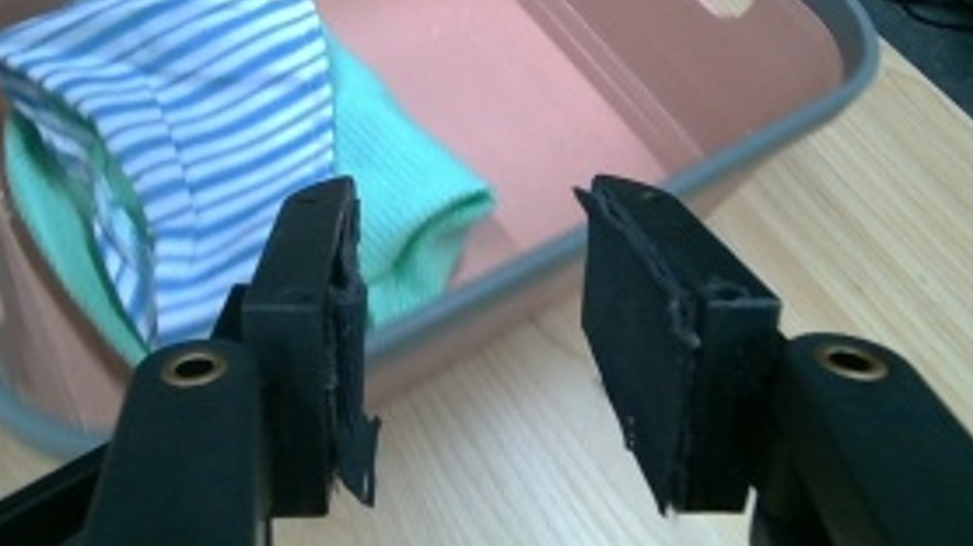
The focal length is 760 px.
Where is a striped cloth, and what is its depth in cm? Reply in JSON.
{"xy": [166, 78], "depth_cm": 25.7}
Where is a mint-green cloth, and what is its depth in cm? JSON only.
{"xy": [428, 197], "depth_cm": 23.9}
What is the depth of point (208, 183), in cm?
24.2
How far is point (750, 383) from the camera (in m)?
0.07
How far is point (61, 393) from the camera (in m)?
0.22
